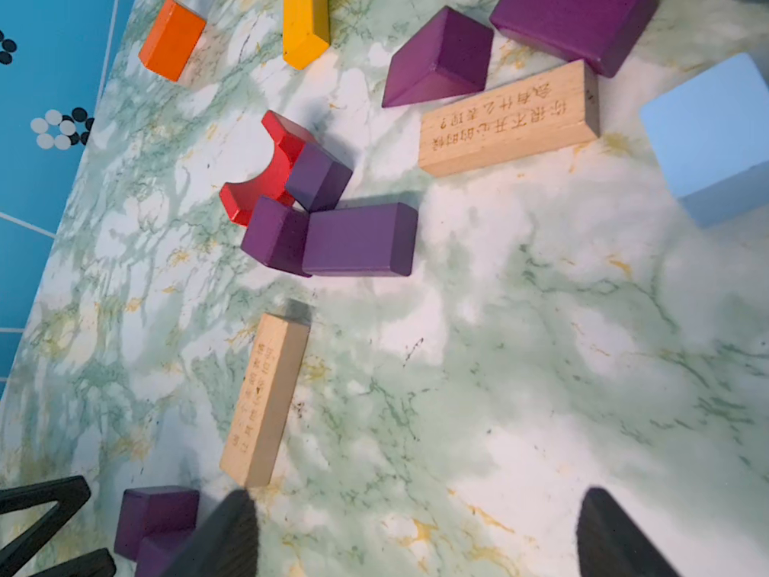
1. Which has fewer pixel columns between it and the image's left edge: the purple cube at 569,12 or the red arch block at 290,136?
the red arch block
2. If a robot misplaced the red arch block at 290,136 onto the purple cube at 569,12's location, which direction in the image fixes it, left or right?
left
